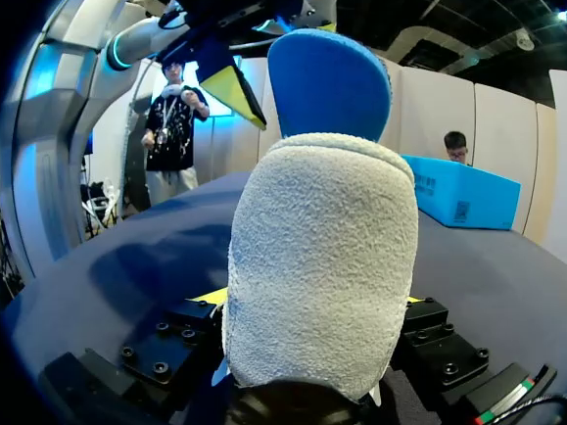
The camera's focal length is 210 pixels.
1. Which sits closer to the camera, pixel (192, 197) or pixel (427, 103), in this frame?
pixel (192, 197)
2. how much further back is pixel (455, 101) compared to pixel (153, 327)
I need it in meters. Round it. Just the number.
1.1
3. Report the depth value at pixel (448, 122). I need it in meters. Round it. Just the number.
1.3
